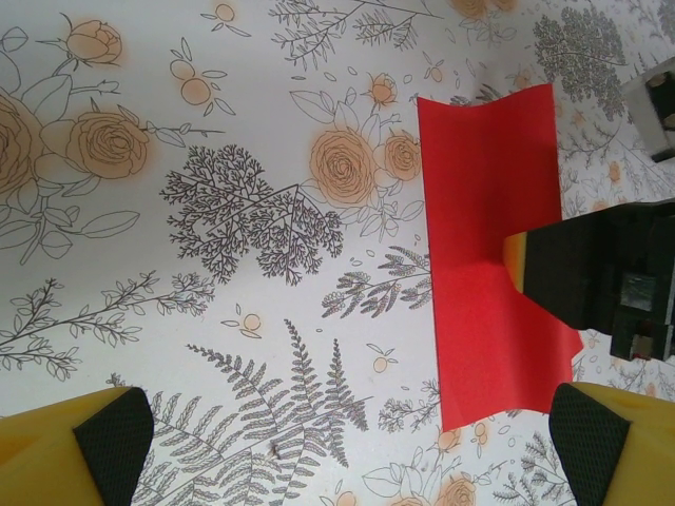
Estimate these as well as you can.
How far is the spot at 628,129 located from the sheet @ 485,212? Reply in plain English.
A string stretched from the spot at 628,129 to the sheet @ 485,212 would measure 240 mm.
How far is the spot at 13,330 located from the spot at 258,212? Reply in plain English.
A string stretched from the spot at 13,330 to the spot at 258,212 would measure 99 mm.
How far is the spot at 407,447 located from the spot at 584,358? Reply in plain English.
A string stretched from the spot at 407,447 to the spot at 584,358 would measure 181 mm.
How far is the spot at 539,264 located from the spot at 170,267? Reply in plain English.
A string stretched from the spot at 539,264 to the spot at 170,267 would measure 181 mm.
